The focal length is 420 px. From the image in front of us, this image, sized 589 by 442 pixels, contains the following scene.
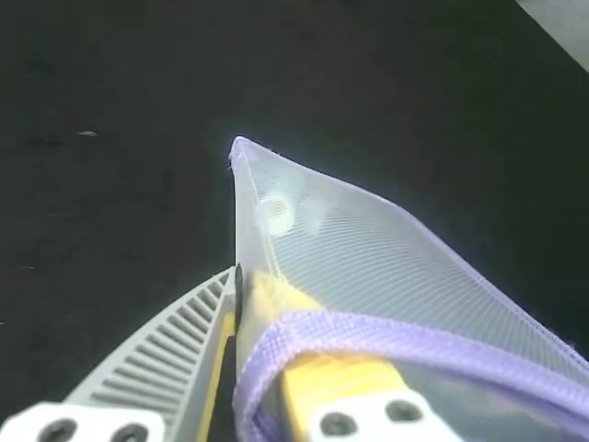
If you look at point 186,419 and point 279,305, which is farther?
point 279,305

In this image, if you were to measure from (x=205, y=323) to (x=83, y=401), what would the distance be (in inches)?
1.25

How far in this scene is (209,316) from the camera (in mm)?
105

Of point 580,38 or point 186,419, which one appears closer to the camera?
point 186,419

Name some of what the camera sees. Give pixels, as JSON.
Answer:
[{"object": "pouch", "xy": [368, 259]}]

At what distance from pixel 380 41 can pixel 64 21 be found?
9.75 inches

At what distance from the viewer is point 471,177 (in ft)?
1.043

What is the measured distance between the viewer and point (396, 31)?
34.2 cm

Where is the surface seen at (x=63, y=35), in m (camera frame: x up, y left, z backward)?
(0.137, 0.169, -0.321)

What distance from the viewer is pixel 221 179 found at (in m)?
0.307

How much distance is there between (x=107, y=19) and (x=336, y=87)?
185 millimetres

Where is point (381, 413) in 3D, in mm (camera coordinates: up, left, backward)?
(-32, -16, -69)

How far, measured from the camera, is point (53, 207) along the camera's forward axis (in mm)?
293

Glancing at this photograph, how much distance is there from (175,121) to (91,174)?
7.1 cm

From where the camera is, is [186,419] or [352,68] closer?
[186,419]

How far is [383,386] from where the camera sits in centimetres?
7.7

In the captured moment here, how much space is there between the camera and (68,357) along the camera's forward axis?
0.897 ft

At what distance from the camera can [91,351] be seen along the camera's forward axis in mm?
275
